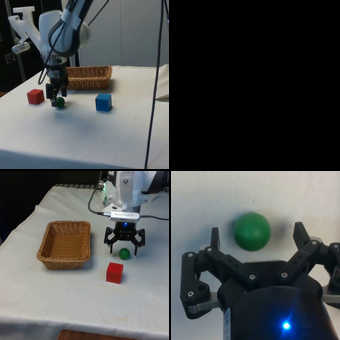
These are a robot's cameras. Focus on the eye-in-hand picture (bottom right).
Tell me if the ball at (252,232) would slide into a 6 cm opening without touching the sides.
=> Yes.
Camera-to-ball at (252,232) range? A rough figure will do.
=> 22 cm.
